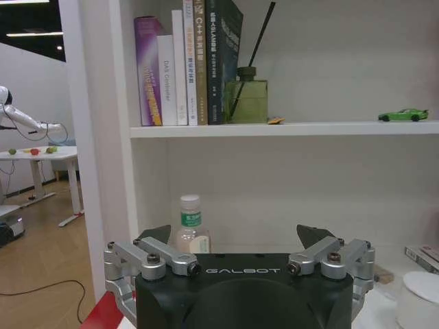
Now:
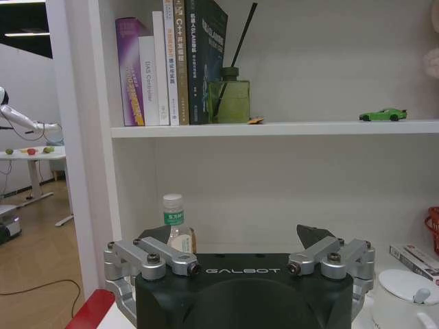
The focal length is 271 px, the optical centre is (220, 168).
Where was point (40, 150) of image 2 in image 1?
[43, 150]
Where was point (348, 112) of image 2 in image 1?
[366, 112]
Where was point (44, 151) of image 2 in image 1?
[47, 151]
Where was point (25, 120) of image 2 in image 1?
[28, 120]
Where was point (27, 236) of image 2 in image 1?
[30, 237]
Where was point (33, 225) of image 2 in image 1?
[37, 226]
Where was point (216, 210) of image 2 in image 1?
[229, 210]
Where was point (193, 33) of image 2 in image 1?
[212, 33]
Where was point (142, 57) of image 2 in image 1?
[160, 57]
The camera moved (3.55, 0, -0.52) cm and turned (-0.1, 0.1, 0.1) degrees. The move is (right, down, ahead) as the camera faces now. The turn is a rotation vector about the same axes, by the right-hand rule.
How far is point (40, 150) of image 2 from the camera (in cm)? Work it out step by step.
Match in image 1: (43, 150)
Lens distortion: small
With the camera's turn undone = (43, 150) rotated by (0.1, -0.1, -0.1) degrees = (42, 150)
Shift in x = 42 − 40 = 2 px, too small to triangulate
Depth by eye ≈ 306.9 cm
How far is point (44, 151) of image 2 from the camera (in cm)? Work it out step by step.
Match in image 1: (47, 151)
Lens distortion: small
With the camera's turn undone = (47, 151) rotated by (0.1, -0.1, -0.1) degrees = (46, 151)
Shift in x = 46 − 44 = 2 px, too small to triangulate
Depth by eye ≈ 306.9 cm
